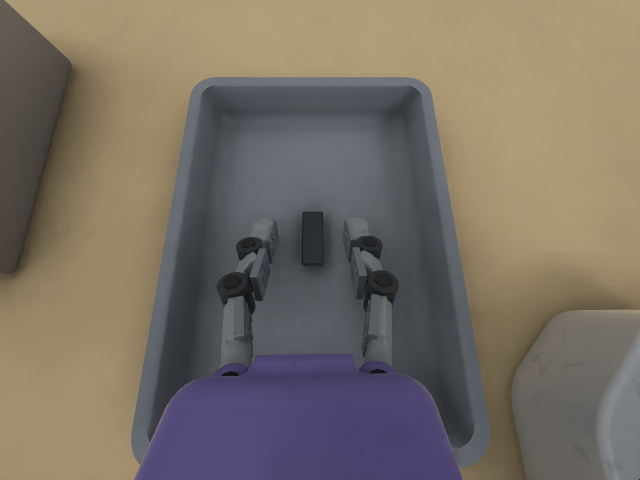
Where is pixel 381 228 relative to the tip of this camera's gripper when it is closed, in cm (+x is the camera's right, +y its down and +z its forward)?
(4.9, -0.9, 2.9)

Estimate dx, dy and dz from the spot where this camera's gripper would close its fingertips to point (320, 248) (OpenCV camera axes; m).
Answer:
(0.006, 0.004, 0.014)

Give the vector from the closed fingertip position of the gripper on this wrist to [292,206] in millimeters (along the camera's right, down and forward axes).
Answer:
(-14, -26, 32)

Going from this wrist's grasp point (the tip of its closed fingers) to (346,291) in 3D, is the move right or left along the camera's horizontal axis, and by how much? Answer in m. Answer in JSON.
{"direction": "right", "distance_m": 0.023}

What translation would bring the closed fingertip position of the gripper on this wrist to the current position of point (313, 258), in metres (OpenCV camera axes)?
(0.001, 0.010, 0.013)

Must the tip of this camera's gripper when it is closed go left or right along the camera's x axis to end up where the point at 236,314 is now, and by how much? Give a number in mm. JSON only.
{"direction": "left", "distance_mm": 25}

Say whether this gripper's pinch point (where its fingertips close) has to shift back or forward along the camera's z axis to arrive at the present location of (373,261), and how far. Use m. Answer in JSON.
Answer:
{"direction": "back", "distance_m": 0.025}

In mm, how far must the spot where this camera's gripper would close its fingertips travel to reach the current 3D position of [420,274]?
77

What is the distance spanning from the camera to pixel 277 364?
0.194 feet

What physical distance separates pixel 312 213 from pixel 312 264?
34 millimetres

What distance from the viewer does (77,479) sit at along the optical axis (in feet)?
0.406

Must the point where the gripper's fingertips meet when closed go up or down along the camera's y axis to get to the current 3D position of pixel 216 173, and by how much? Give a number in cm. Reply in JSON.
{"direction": "up", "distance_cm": 5.0}

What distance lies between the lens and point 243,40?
0.689ft

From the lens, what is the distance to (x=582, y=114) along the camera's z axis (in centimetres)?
19.2

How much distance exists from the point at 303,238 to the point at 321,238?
0.012 meters

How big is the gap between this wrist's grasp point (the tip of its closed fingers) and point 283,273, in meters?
0.034

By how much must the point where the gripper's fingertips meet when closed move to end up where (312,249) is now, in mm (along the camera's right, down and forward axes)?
(1, 5, 14)

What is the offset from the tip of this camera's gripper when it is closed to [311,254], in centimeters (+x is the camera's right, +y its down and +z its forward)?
(0.0, 0.8, 1.3)

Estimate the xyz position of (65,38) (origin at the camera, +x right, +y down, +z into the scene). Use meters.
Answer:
(-0.236, -0.187, 0.209)
